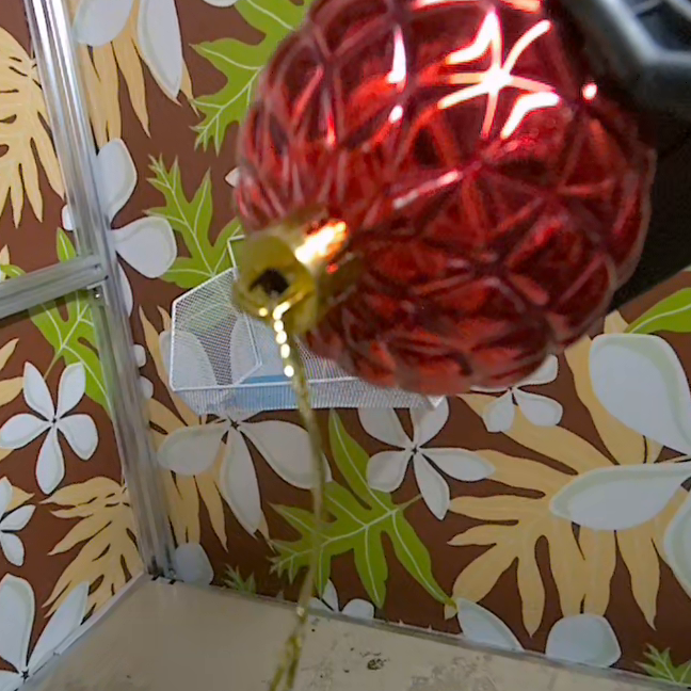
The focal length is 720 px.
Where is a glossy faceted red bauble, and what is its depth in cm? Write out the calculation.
Position in the image: (431, 122)
Opposite edges: (318, 0), (555, 351)
Span in the image = sqrt((555 - 318)**2 + (351 - 0)**2) = 424 px
True span ~ 4.9 cm
Depth = focal length * true span / span in the image = 720 * 4.9 / 424 = 8.3 cm
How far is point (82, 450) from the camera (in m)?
0.887
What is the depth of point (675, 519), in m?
0.655
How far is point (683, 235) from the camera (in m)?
0.149
